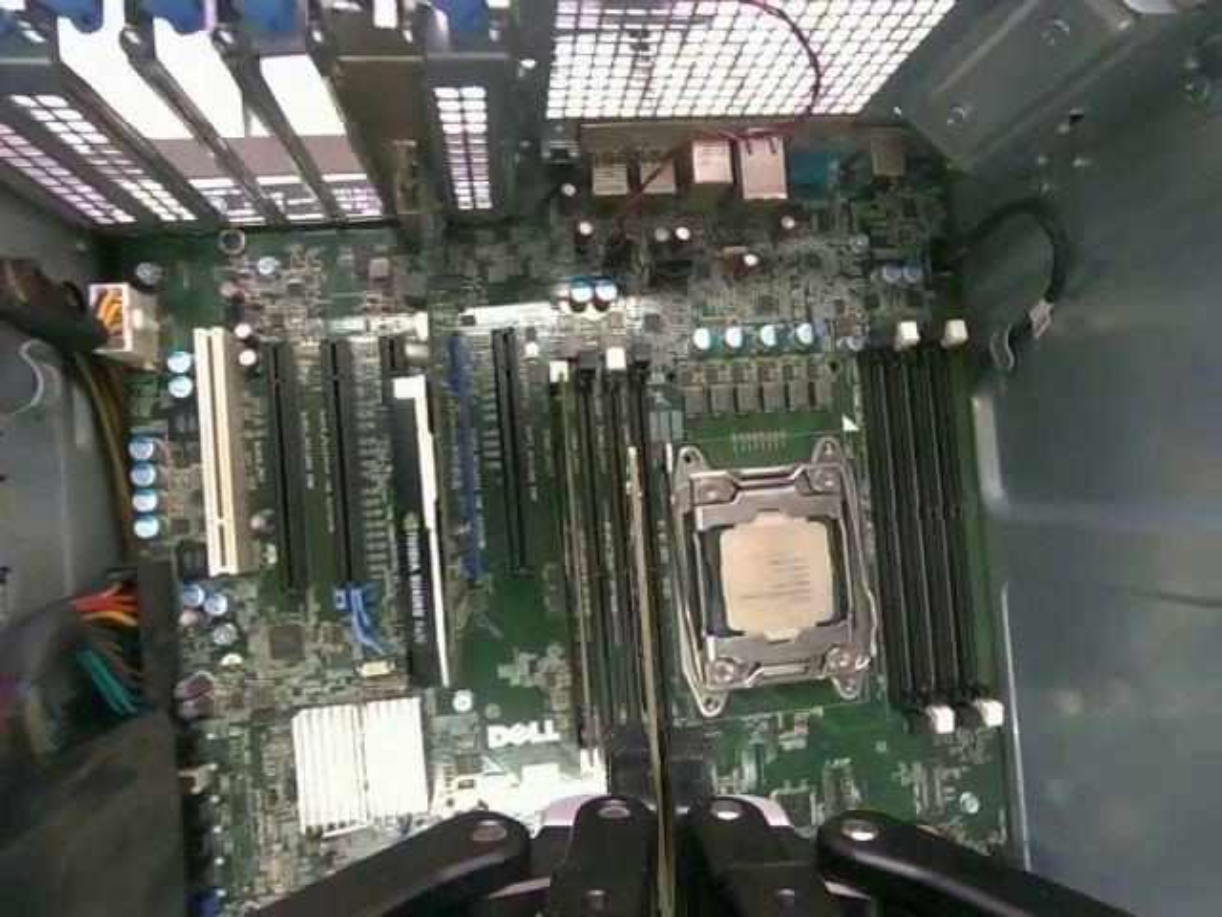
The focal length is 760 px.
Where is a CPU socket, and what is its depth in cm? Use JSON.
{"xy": [774, 602], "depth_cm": 28.6}
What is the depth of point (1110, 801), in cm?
25.0
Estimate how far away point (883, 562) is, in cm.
29.6
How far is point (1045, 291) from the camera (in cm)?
26.4
